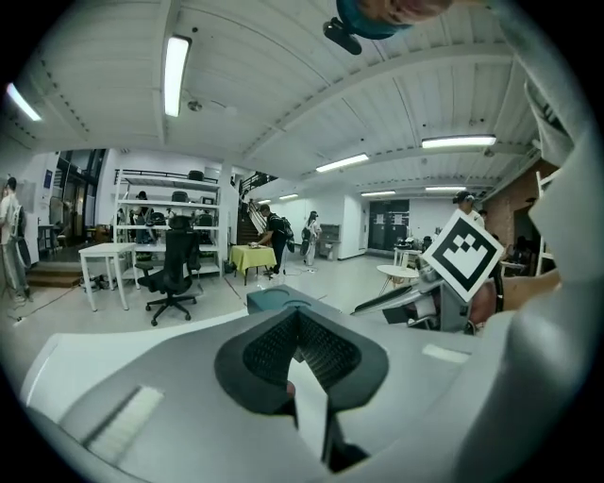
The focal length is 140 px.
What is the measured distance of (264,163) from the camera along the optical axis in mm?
3518

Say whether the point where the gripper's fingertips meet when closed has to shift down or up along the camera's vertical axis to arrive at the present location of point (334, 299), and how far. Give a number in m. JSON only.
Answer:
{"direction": "down", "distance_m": 0.902}

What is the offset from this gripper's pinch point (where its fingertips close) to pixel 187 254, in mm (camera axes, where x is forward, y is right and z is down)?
(1284, -1284, 116)

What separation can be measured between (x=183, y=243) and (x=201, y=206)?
1.316 m

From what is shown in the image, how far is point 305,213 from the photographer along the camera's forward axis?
5616 mm

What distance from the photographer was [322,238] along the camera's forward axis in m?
5.235

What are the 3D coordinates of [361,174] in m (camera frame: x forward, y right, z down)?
(3.857, 1.918, -1.980)

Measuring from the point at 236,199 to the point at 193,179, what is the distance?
2.710 m

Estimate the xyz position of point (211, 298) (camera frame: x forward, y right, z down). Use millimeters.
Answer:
(1778, -1240, 851)

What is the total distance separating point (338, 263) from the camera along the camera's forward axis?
4.391 m

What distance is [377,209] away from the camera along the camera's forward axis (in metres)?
5.616

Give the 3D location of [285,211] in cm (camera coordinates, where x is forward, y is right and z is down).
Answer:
(623.8, -56.8, -124.1)

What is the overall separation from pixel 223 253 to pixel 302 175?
3.257 metres

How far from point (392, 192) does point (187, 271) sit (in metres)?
5.463

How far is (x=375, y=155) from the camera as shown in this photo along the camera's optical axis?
2716mm

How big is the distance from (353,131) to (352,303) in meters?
2.915

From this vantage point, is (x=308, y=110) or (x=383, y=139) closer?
(x=308, y=110)

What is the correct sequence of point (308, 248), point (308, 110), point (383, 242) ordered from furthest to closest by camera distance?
1. point (383, 242)
2. point (308, 248)
3. point (308, 110)

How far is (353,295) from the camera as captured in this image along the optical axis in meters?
2.250

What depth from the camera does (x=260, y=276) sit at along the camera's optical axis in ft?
9.344

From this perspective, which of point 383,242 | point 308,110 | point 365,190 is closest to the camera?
point 308,110

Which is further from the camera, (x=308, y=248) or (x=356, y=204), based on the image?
(x=356, y=204)

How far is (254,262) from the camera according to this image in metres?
2.387

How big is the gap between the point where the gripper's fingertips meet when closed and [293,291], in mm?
360

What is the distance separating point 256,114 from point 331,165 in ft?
5.622

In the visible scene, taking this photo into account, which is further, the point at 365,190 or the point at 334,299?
the point at 365,190

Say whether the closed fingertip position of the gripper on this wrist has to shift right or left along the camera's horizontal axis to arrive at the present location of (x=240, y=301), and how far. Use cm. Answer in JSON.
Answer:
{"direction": "left", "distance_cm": 82.5}
